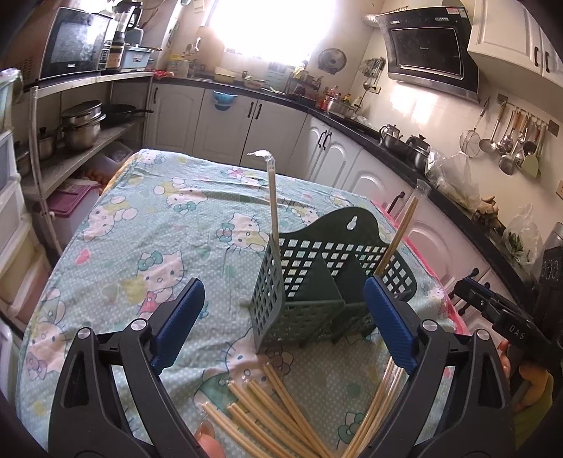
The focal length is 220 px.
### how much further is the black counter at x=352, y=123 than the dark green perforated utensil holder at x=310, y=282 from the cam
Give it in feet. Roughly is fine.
3 ft

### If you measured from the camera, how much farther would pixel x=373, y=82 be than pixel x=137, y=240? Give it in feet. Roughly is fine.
4 ft

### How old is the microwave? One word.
Unknown

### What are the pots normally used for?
They are used for cooking food.

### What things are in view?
Table, patterned tablecloth, green holder, wooden sticks, cabinets, pots, hanging utensils, microwave

